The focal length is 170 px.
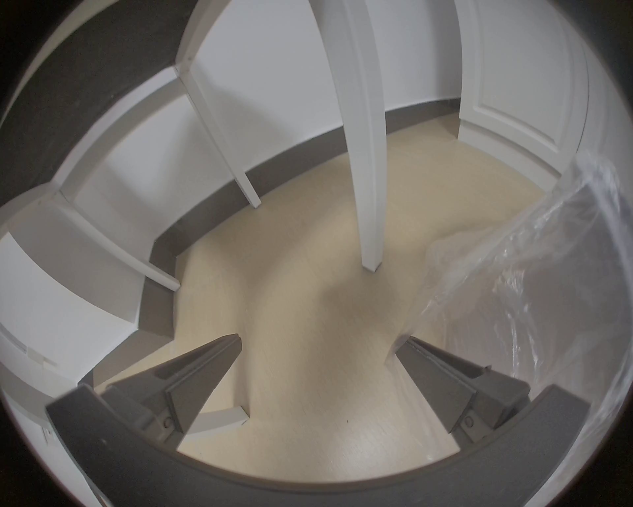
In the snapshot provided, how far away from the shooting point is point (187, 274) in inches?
15.89

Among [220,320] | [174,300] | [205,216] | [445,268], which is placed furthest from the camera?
[205,216]

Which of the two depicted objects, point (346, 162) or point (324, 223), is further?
point (346, 162)

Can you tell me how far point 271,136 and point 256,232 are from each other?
263 millimetres

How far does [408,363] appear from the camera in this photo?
7.8cm

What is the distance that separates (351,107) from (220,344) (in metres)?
0.165

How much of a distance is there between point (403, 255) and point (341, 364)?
0.663 ft

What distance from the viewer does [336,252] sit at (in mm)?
318

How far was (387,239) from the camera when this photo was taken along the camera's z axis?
305mm

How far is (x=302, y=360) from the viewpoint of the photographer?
22.9 centimetres

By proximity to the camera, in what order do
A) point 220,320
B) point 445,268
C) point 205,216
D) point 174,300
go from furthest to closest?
point 205,216
point 174,300
point 220,320
point 445,268

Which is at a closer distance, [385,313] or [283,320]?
[385,313]

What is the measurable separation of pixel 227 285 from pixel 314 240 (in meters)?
0.213

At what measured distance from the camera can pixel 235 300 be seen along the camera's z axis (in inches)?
12.49

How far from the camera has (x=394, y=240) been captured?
0.299m

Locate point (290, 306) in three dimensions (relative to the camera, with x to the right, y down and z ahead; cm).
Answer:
(-4.3, 8.9, 28.2)

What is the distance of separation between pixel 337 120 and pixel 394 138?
237 millimetres

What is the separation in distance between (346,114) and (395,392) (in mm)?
302

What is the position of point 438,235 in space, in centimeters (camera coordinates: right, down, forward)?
(23.1, -3.5, 27.8)

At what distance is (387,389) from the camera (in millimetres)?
177

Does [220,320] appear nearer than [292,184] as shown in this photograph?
Yes

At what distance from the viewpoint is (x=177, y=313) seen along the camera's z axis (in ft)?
1.110

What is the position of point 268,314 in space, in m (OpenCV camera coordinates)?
(-0.083, 0.106, 0.284)
